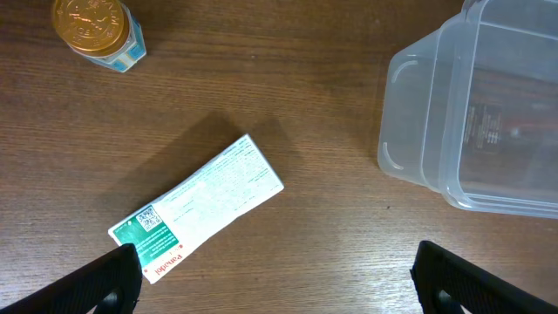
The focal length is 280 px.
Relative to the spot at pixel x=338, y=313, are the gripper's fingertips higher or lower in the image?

higher

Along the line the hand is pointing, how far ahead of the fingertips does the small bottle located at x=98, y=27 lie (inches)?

4.3 inches

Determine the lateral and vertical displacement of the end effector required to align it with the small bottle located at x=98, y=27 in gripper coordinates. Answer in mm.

left by 106 millimeters, up by 69 millimeters

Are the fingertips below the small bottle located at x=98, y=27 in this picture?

yes

